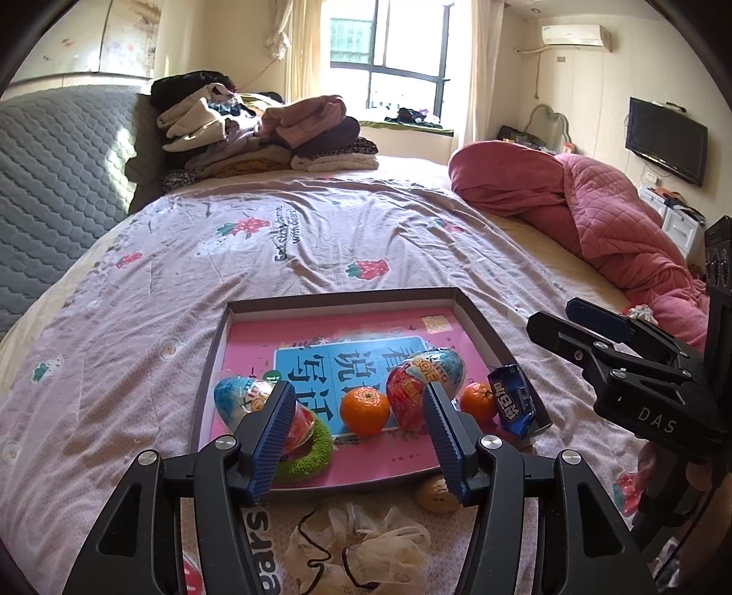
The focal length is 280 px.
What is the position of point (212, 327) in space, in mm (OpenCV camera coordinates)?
(-183, 16, 313)

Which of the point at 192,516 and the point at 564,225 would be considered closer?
the point at 192,516

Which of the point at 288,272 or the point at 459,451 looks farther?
the point at 288,272

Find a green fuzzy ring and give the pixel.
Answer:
[306, 453]

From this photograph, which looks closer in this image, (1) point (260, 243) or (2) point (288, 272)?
(2) point (288, 272)

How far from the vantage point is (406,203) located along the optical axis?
67.4 centimetres

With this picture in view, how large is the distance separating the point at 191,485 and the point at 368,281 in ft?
1.234

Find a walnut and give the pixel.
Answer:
(437, 496)

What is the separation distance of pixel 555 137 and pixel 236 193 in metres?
3.504

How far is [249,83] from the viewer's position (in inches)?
67.61

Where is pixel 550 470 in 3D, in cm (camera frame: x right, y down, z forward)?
(5.8, 4.8, 6.2)

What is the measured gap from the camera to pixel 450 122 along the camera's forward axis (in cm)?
258.4

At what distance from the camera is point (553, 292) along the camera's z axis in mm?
402

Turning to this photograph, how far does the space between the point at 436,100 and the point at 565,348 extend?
12.370 feet

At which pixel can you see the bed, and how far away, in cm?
[320, 247], 48.3 cm

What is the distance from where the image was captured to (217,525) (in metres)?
0.044

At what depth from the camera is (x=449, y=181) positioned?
3.285 feet

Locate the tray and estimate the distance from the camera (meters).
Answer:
(476, 316), 0.328 meters

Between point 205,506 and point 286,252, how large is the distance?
44.6cm

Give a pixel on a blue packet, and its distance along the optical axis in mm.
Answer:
(514, 405), 190 mm

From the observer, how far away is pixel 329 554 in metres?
0.117

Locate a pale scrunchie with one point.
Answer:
(361, 549)

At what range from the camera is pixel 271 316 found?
332 mm
